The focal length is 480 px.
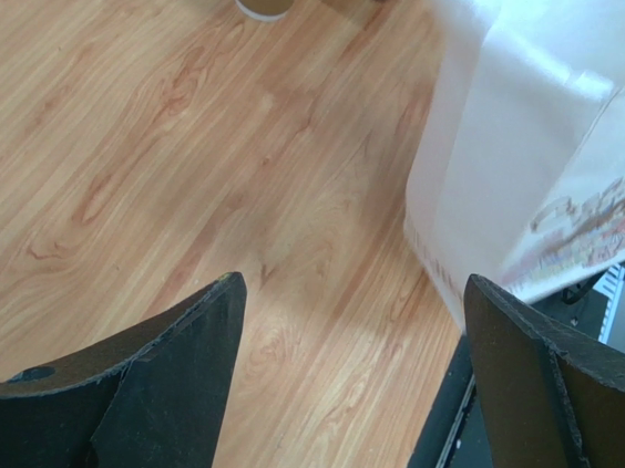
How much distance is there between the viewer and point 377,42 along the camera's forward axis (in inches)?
21.48

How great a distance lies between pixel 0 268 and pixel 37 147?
0.10 metres

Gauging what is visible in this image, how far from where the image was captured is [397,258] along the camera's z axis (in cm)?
48.6

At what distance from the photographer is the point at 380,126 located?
519 mm

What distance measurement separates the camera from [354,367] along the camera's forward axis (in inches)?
17.62

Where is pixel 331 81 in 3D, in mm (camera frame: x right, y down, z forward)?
(22, -166, 517)

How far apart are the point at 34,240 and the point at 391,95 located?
0.37 meters

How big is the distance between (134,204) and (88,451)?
15.50 inches

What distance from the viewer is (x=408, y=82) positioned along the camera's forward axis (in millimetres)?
543

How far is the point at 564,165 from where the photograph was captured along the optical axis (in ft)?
0.67

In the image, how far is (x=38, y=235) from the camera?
16.24 inches

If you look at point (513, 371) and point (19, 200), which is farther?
point (19, 200)

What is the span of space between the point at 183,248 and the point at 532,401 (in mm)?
382

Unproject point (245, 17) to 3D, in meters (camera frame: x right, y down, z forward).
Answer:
(-0.070, -0.230, 0.510)

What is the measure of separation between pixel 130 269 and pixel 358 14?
37.4 centimetres

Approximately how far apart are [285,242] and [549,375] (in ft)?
1.27

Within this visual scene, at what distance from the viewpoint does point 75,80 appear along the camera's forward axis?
0.45m

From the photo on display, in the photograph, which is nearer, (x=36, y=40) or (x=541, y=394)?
(x=541, y=394)

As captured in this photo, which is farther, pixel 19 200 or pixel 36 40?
pixel 36 40

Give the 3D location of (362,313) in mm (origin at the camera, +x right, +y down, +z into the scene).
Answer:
(50, 77, 463)

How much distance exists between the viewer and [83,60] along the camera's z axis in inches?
17.99

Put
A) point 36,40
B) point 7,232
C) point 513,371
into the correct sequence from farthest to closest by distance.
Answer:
point 36,40 → point 7,232 → point 513,371

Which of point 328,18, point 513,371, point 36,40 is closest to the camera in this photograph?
point 513,371
